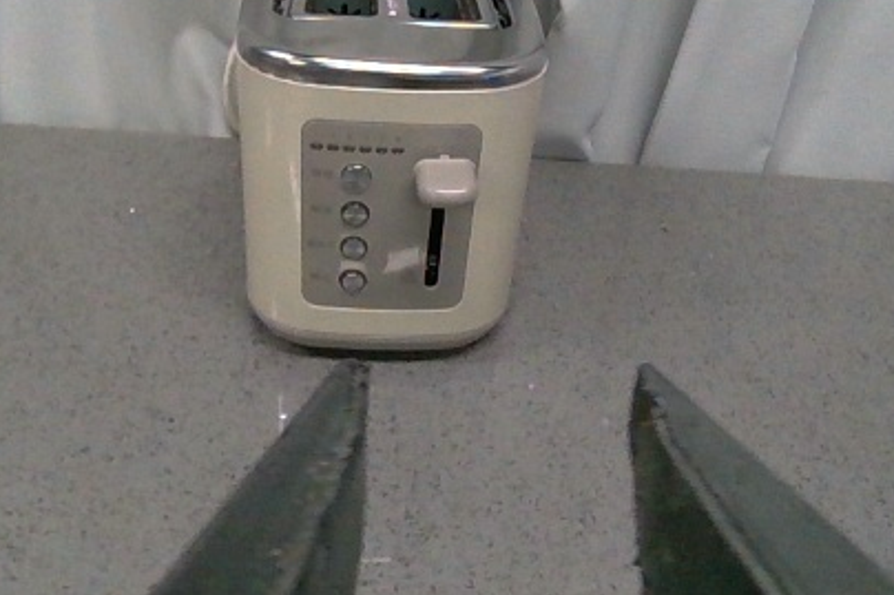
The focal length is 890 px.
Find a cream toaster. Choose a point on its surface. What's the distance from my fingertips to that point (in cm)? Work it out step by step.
Where the fingertips would meet: at (493, 387), depth: about 10.2 cm
Cream toaster: at (388, 60), depth: about 39.7 cm
Ahead = object depth - fingertip depth = 39.7 - 10.2 = 29.5 cm
Right of the fingertips: about -1.7 cm
Down from the fingertips: about -9.3 cm
Distance = sqrt(ahead^2 + right^2 + down^2) = sqrt(29.5^2 + (-1.7)^2 + (-9.3)^2) = 31.0 cm
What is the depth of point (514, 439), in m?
0.460
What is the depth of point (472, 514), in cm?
41.8
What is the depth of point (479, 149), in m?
0.415
